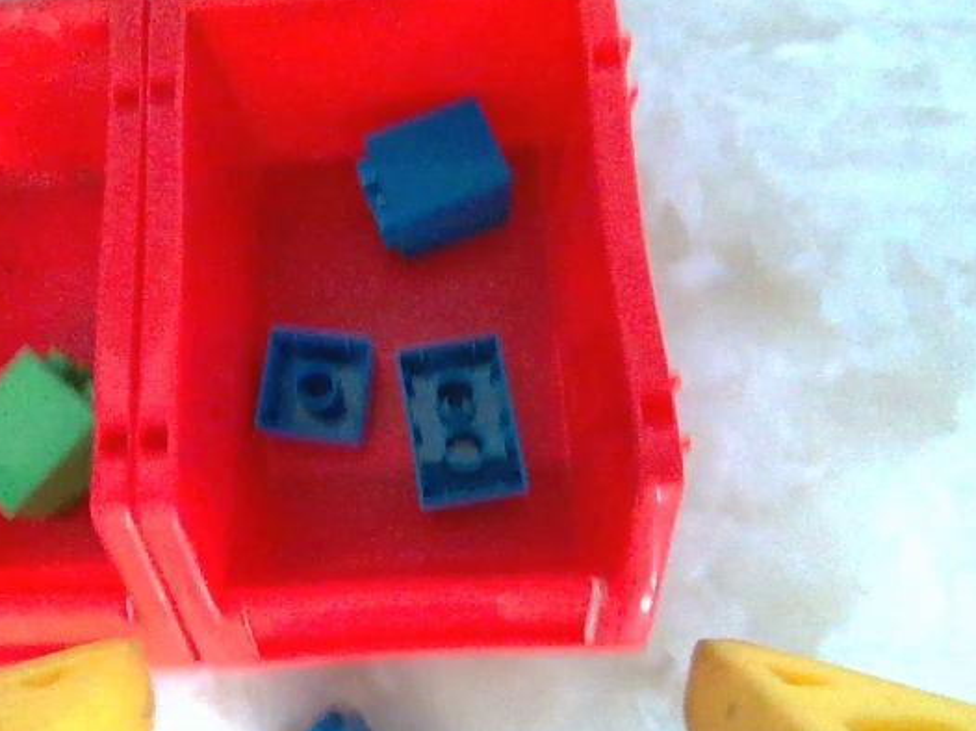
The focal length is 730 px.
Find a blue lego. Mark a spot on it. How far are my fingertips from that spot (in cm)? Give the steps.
Where the fingertips would meet: at (420, 676), depth ≈ 9.3 cm
Blue lego: at (435, 171), depth ≈ 22.3 cm
Forward = object depth - fingertip depth = 22.3 - 9.3 = 13.0 cm
Right of the fingertips ≈ 0.5 cm
Down from the fingertips ≈ -10.5 cm
Total distance = sqrt(forward^2 + right^2 + down^2) = sqrt(13.0^2 + 0.5^2 + (-10.5)^2) = 16.7 cm
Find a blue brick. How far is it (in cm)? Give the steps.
Position in the image: (314, 388)
Opposite edges: (262, 378), (367, 393)
Size in the image = sqrt((367 - 262)^2 + (393 - 378)^2) = 106 px
Physical size ≈ 3.2 cm
Depth = focal length * physical size / size in the image = 730 * 3.2 / 106 = 22.0 cm
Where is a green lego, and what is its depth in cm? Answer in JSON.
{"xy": [21, 440], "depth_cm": 21.2}
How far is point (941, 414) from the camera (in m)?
0.233
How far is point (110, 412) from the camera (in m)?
0.166
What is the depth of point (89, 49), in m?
0.201
